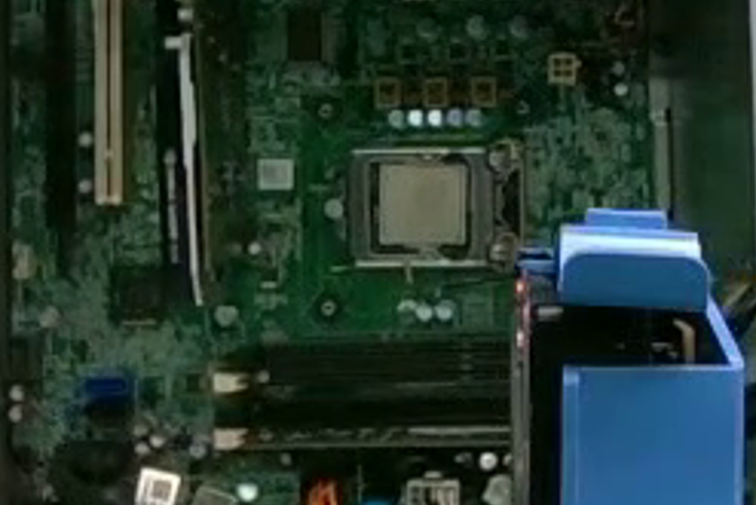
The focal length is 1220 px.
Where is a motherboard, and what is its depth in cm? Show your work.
Position in the image: (298, 142)
Edges: (14, 196), (651, 200)
Apparent size = sqrt((651 - 14)^2 + (200 - 196)^2) = 637 px
Actual size: about 24.0 cm
Depth = focal length * actual size / apparent size = 1220 * 24.0 / 637 = 46.0 cm
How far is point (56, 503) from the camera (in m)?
0.42
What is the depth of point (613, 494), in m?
0.13
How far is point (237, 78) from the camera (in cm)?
44.0
